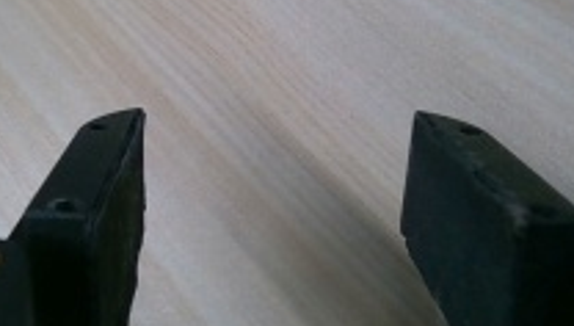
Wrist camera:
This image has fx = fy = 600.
Range to the spot at (150, 145)?
The spot at (150, 145) sits about 0.147 meters away.

The spot at (75, 20) from the spot at (150, 145), distance?
0.046 meters or so.

Range to the spot at (437, 1)?
Its depth is about 0.142 meters.

Which has more distance from the camera: the spot at (75, 20) or the spot at (569, 87)?
Looks like the spot at (75, 20).

